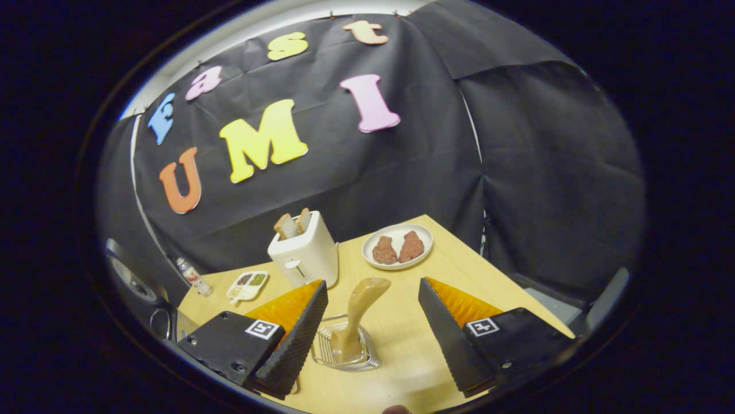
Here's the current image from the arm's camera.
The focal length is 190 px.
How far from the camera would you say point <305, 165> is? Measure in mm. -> Close to 665 millimetres.
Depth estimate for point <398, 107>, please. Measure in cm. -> It's about 64.5 centimetres away.
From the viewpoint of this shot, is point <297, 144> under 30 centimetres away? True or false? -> false
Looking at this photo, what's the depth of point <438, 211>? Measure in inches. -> Close to 31.1 inches.
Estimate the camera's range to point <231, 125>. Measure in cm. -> It's 55.5 centimetres away.
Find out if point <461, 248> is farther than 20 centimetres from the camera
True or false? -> true
